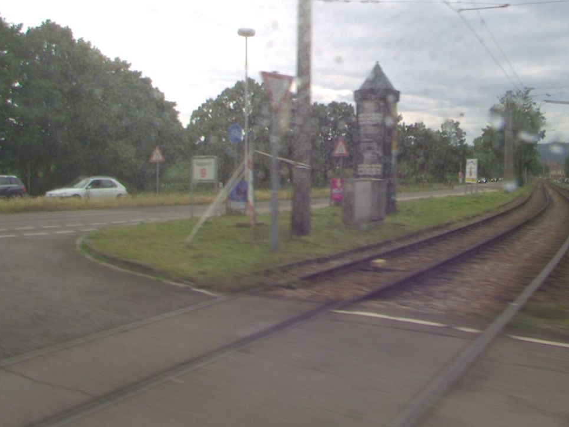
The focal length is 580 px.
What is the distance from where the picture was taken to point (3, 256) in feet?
34.5

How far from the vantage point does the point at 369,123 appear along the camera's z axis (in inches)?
796

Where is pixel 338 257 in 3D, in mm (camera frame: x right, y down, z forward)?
(1115, 850, 11741)

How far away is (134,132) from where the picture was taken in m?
53.2

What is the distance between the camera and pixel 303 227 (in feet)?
44.4

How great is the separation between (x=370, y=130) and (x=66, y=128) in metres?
35.0

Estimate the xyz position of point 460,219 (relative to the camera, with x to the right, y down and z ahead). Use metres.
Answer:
(6.57, 0.21, 20.97)

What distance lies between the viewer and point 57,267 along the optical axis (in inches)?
375

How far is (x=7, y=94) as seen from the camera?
4390 cm

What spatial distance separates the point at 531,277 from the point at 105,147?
152ft

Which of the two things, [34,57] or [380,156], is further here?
[34,57]

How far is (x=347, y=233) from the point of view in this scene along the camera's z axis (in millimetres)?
14242

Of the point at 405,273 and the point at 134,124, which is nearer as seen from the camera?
the point at 405,273

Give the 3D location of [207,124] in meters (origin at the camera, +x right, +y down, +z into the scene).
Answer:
(-8.84, -10.07, 68.48)

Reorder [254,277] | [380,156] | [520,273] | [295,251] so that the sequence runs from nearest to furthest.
1. [254,277]
2. [520,273]
3. [295,251]
4. [380,156]

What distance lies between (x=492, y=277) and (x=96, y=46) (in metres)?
51.5

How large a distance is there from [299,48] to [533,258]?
6920 mm

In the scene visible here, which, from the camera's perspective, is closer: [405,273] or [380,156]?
[405,273]

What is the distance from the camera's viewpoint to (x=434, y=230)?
17.5 m

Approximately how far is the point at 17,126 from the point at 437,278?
41925 millimetres

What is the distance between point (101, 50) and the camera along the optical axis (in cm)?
5526

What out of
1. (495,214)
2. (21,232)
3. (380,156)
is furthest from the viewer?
(495,214)

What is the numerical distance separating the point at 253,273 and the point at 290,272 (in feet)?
3.28
